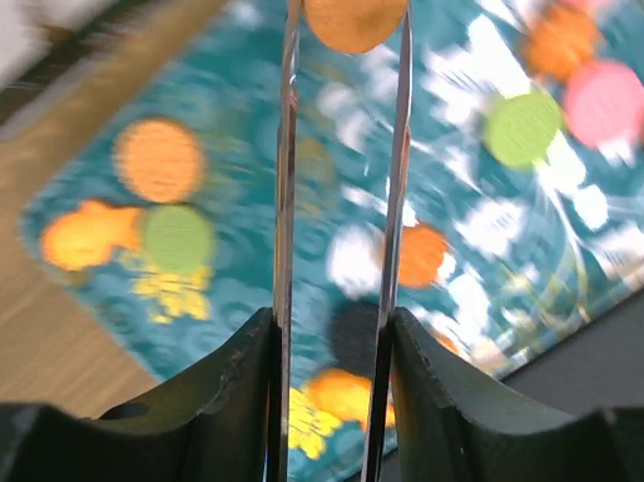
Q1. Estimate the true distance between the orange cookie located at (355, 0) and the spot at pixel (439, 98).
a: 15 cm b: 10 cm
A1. b

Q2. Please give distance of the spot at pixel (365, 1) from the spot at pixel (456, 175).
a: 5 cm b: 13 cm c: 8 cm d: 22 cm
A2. b

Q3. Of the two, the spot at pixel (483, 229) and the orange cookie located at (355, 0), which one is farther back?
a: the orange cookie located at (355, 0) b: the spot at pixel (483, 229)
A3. b

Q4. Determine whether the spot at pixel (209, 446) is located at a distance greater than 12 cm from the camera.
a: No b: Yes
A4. a

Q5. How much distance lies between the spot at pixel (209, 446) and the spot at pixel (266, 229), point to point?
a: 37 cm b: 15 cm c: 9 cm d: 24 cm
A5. d

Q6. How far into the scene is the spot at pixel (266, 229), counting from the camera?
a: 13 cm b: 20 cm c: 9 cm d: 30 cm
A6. d

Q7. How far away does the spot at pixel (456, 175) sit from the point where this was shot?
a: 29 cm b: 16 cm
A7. a

